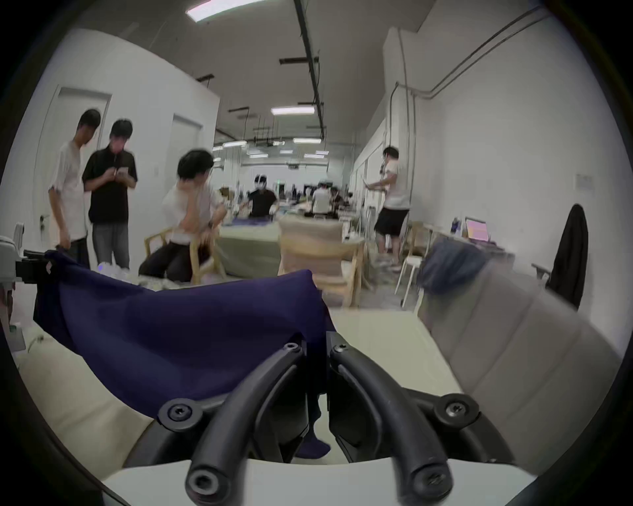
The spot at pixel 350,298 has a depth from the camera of 118.9 centimetres.
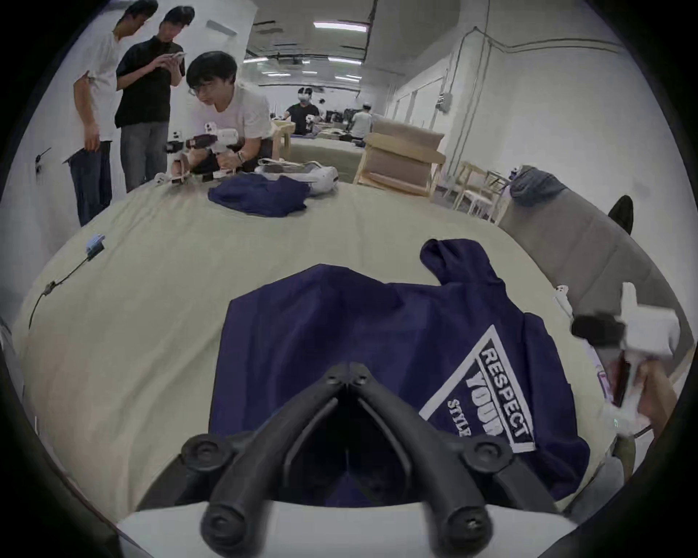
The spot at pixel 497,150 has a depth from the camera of 224.4 centimetres.
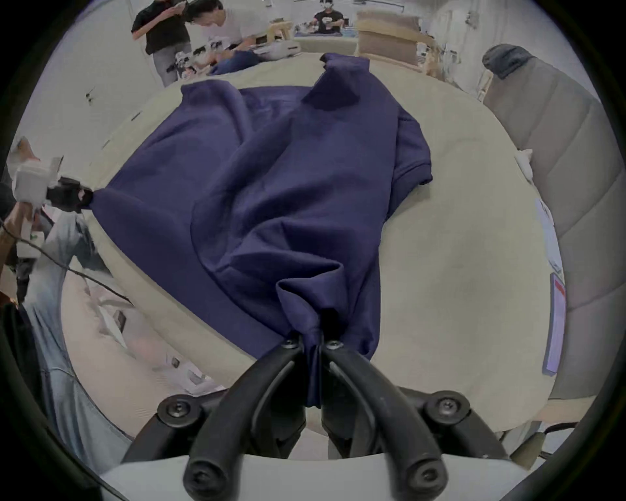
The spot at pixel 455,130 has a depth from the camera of 24.1 centimetres.
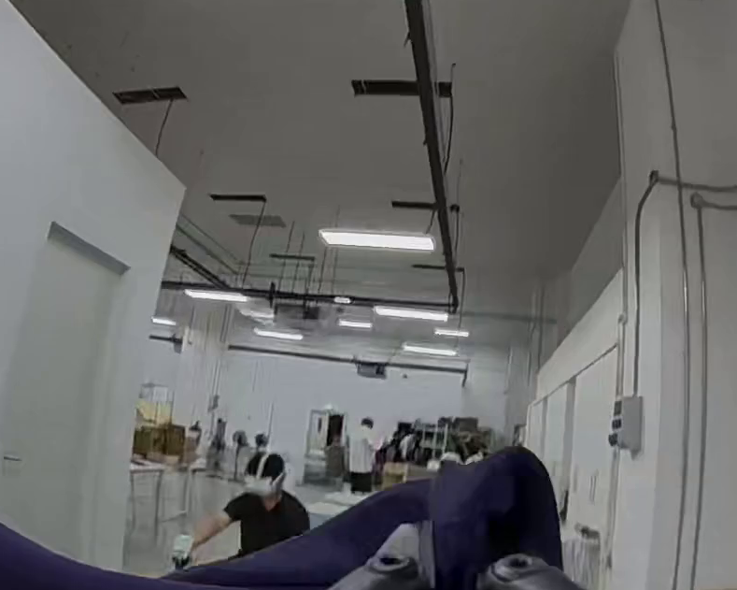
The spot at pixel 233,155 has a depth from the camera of 790.3 centimetres.
